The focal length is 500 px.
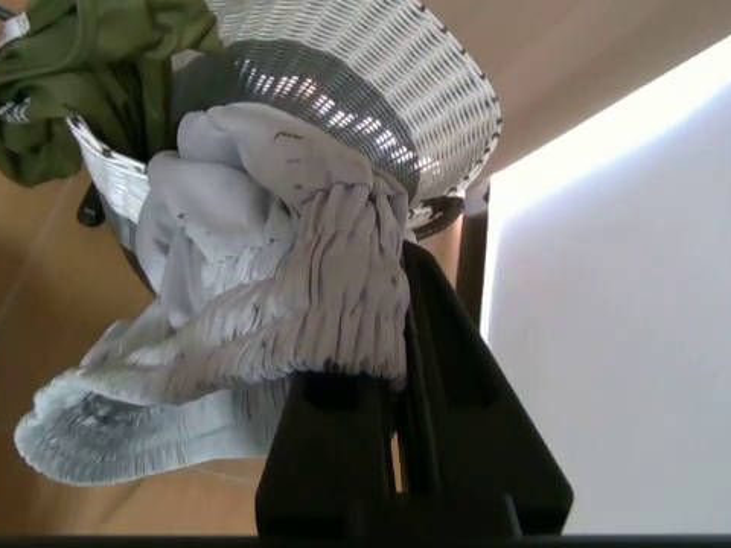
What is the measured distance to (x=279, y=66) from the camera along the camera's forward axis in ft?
2.159

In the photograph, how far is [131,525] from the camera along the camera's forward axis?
0.701 metres

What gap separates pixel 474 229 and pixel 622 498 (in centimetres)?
64.1

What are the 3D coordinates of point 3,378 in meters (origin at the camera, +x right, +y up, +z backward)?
(-0.500, -0.144, -0.657)

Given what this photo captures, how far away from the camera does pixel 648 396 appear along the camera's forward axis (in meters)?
0.717

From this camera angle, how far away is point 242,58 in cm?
62.8

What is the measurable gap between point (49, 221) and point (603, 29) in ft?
3.042

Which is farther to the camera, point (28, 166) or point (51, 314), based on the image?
point (51, 314)

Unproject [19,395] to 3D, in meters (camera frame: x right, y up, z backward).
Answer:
(-0.483, -0.169, -0.663)

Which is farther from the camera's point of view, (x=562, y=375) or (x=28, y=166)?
(x=562, y=375)

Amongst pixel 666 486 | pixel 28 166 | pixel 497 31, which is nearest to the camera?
pixel 28 166

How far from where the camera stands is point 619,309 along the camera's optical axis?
0.800 m

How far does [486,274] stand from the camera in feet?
3.557

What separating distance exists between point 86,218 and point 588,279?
821 millimetres

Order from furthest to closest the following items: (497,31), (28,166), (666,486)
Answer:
(497,31) > (666,486) > (28,166)

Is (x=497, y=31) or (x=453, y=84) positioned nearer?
(x=453, y=84)

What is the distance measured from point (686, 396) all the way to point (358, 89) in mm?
614

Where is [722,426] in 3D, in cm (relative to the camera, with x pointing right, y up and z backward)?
(44.2, -19.0, -63.0)

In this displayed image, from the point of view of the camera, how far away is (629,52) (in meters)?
0.843

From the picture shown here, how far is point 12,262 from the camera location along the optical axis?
2.213ft

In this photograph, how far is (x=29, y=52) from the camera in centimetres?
37.1

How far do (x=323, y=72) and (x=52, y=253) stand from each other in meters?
0.471

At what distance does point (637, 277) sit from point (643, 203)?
0.414 feet
